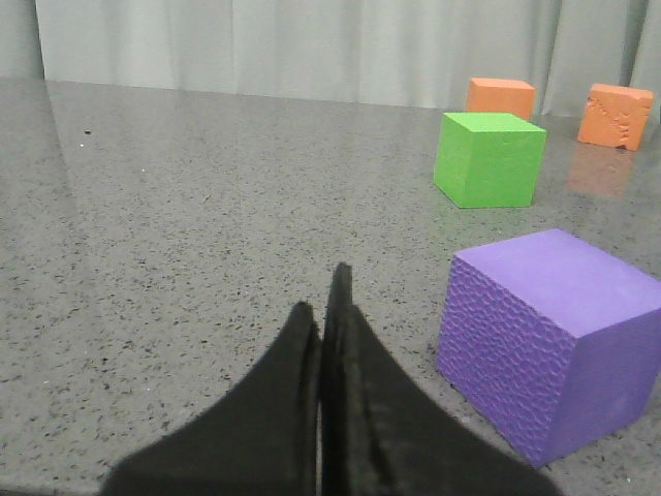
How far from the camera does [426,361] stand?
232 mm

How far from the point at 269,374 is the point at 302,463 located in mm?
18

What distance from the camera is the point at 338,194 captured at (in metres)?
0.410

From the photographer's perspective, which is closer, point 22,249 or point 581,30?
point 22,249

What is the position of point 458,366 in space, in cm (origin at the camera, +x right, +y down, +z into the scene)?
(5.3, 5.9, 21.2)

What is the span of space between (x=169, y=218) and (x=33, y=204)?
10.1cm

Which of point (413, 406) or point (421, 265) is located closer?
point (413, 406)

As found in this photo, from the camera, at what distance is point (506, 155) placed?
38.3 centimetres

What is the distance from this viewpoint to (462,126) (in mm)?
388

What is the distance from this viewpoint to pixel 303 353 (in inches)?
3.69

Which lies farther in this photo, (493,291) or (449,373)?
(449,373)

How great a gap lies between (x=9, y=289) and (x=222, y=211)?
142mm

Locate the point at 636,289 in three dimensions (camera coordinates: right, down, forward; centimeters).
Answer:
(10.9, 2.3, 18.3)

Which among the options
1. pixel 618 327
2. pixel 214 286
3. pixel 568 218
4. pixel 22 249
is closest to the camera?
pixel 618 327

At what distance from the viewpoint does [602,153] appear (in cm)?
55.6

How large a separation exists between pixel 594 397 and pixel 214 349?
0.154 meters

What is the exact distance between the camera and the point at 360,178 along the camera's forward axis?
0.448m

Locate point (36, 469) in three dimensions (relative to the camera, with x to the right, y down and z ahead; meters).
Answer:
(-0.100, 0.083, 0.172)

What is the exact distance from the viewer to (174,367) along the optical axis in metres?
0.220

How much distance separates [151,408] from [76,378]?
3.8 cm

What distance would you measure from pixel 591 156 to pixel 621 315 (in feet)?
1.403

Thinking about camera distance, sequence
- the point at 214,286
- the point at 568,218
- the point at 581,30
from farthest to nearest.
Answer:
the point at 581,30
the point at 568,218
the point at 214,286

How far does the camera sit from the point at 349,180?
1.455 ft
